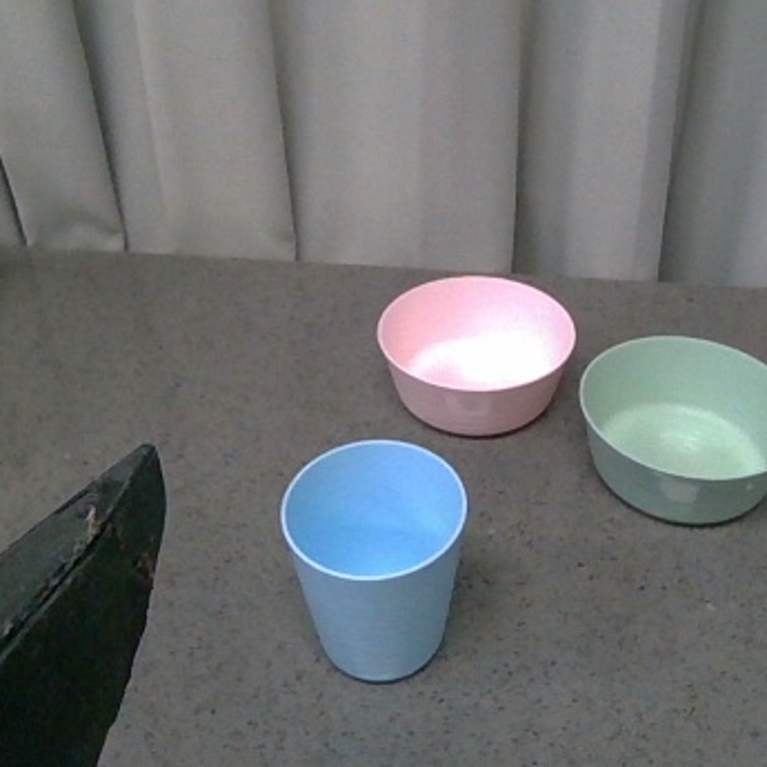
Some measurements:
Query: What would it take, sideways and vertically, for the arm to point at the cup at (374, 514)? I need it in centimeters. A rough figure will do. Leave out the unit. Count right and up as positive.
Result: (-4, -23)
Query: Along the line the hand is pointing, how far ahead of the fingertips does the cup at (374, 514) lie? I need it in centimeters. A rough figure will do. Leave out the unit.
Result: 22
